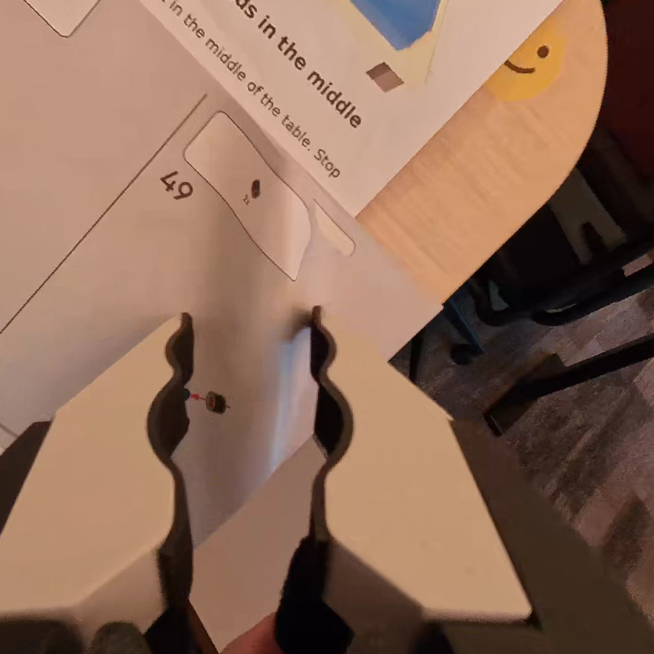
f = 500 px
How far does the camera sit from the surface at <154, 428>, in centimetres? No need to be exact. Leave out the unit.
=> 9
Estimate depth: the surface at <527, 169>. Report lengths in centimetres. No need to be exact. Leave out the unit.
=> 16
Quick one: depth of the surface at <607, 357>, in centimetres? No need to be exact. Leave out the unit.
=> 168
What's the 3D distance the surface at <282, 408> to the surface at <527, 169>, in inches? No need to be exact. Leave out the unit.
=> 4
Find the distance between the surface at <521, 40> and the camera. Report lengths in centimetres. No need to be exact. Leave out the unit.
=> 15
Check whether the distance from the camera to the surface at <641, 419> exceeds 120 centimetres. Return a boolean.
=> True
